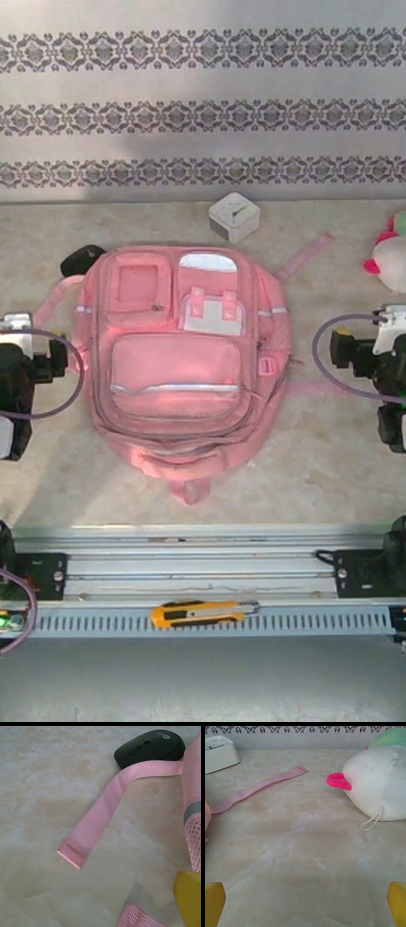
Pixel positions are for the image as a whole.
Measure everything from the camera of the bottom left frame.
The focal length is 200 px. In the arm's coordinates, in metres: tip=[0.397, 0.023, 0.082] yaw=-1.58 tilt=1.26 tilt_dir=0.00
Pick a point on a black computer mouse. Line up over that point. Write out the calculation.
Black computer mouse: pixel (149, 747)
Spot straight below the gripper: (78, 924)
Error right in the picture ≈ 0.093 m
Error up in the picture ≈ 0.189 m
Picture right, in the arm's axes = (cos(yaw), sin(yaw)) = (cos(-1.58), sin(-1.58)) = (-0.009, -1.000)
Picture up, in the arm's axes = (-sin(yaw), cos(yaw)) = (1.000, -0.009)
Move = error right × picture right + error up × picture up = 0.093 × (-0.009, -1.000) + 0.189 × (1.000, -0.009) = (0.188, -0.095) m
Target = tip + move = (0.397, 0.023) + (0.188, -0.095) = (0.585, -0.072) m
Distance to move = √(0.188² + (-0.095)²) = 0.211 m
Lined up before moving (within 0.02 m)? 0.211 ≥ 0.02, so no
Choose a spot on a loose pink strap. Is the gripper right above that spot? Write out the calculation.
Loose pink strap: pixel (109, 808)
Spot straight below the gripper: (78, 924)
Error right in the picture ≈ 0.035 m
Error up in the picture ≈ 0.111 m
Picture right, in the arm's axes = (cos(yaw), sin(yaw)) = (cos(-1.58), sin(-1.58)) = (-0.009, -1.000)
Picture up, in the arm's axes = (-sin(yaw), cos(yaw)) = (1.000, -0.009)
Move = error right × picture right + error up × picture up = 0.035 × (-0.009, -1.000) + 0.111 × (1.000, -0.009) = (0.111, -0.036) m
Target = tip + move = (0.397, 0.023) + (0.111, -0.036) = (0.508, -0.013) m
Distance to move = √(0.111² + (-0.036)²) = 0.117 m
Lined up (within 0.02 m)? 0.117 ≥ 0.02, so no
